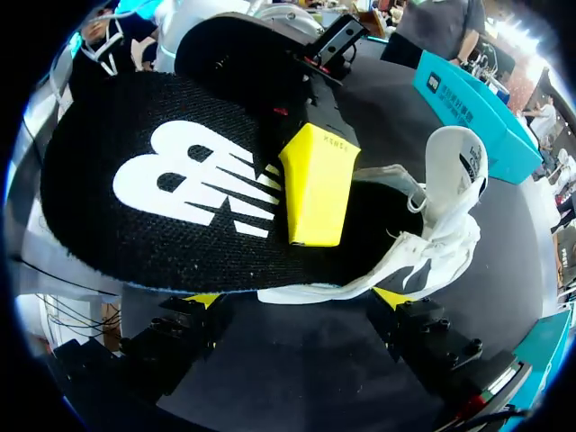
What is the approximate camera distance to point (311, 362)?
0.165 meters

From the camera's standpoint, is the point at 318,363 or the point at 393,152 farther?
the point at 393,152

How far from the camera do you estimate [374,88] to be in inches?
14.65

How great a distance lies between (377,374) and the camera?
0.501ft

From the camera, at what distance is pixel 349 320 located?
0.183 m

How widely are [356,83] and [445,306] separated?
1.692 ft

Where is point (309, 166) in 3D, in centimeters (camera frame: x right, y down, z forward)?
(0.3, -1.8, 6.1)

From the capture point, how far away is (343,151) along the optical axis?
6.5cm

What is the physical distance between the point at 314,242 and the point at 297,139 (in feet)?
0.121

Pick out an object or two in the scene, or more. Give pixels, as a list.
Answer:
- insole [181,199]

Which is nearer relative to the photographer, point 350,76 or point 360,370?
point 360,370

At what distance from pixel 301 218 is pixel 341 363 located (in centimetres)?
19.2

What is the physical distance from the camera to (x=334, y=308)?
0.190m

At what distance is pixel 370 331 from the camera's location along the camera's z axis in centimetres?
17.6

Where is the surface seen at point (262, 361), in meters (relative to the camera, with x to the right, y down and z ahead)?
(-0.043, 0.155, 0.165)

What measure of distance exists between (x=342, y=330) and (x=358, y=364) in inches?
1.91

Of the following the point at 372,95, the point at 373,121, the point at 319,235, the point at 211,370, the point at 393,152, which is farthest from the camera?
the point at 372,95

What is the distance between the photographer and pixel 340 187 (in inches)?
2.62
